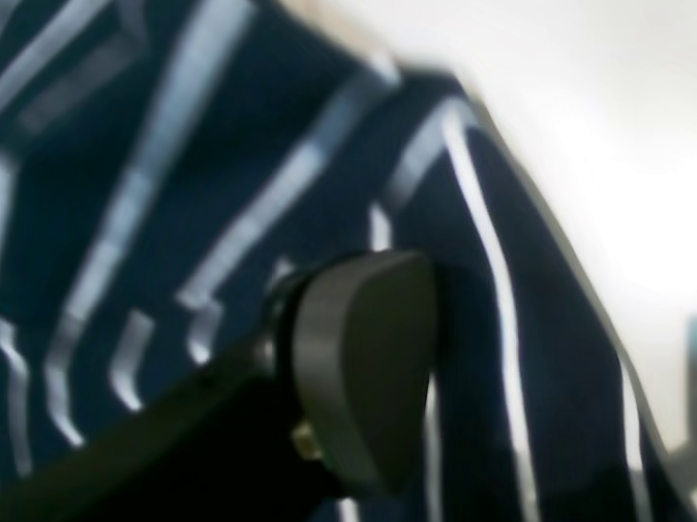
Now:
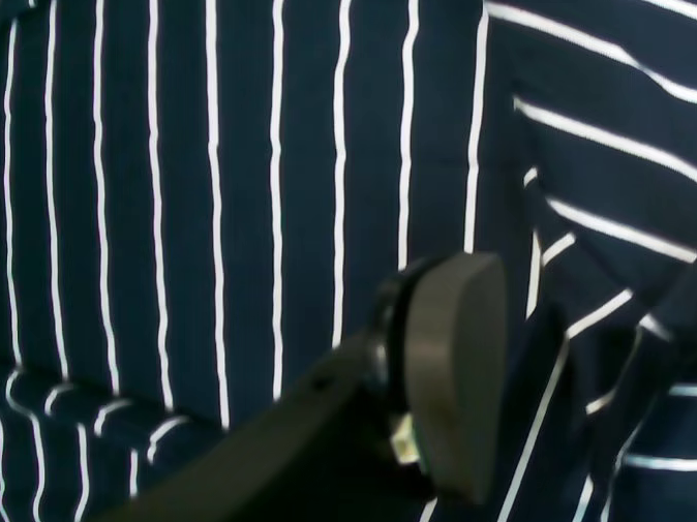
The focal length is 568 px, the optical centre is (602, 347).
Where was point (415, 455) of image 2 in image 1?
on the gripper
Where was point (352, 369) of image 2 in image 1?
on the gripper
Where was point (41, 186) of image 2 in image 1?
out of view
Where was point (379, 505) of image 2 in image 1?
on the gripper
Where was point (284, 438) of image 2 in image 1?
on the gripper
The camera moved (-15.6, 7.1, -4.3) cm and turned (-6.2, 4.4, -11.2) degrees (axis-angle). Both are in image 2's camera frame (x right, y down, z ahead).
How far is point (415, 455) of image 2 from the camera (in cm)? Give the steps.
In image 1: it moves with the camera, so can't triangulate
Estimated depth ≈ 9.2 cm
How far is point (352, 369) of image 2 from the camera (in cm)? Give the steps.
In image 1: it moves with the camera, so can't triangulate
Estimated depth ≈ 8.6 cm
